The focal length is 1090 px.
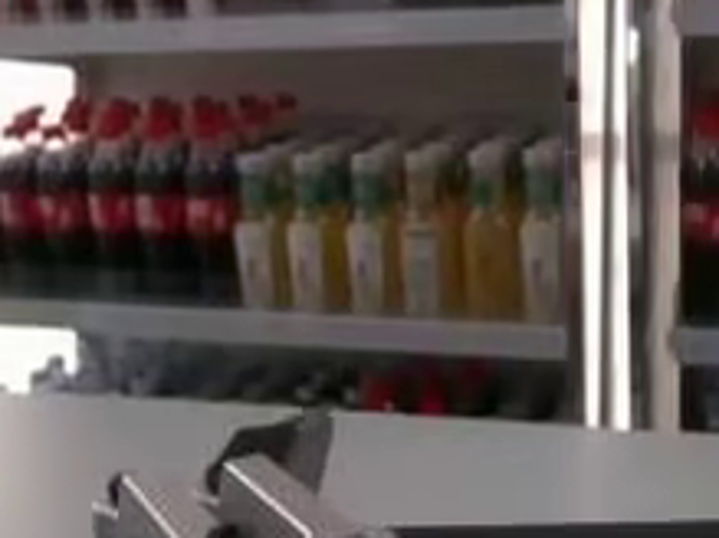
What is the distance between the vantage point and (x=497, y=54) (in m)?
1.537

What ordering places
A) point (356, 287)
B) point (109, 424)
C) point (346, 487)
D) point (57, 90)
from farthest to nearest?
point (57, 90)
point (356, 287)
point (109, 424)
point (346, 487)

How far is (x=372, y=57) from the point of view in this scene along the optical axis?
1.618 m

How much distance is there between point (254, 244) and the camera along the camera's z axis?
136.6cm

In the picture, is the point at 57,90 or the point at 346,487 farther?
the point at 57,90

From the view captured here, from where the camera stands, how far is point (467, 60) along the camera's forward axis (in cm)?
155.4

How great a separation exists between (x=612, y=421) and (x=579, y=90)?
1.120ft

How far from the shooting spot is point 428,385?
140.3cm

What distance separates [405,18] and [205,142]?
0.314m

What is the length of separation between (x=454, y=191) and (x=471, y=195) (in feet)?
0.126

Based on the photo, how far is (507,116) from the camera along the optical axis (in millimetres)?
1558

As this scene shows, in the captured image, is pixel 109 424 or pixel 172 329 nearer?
pixel 109 424

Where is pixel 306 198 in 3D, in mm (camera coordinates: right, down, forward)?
(-58, -87, 1337)

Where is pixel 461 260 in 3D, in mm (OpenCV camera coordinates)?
(123, -11, 1284)

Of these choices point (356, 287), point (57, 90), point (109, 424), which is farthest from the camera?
point (57, 90)

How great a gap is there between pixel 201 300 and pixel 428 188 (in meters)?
0.338

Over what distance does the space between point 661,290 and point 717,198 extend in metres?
0.116

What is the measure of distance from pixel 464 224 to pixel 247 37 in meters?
0.346

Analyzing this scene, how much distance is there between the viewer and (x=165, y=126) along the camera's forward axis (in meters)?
1.432

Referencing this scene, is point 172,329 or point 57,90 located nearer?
point 172,329

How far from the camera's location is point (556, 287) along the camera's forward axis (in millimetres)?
1218

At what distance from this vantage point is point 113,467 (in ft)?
2.321

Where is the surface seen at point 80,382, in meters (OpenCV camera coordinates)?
(-0.380, 0.154, 1.607)
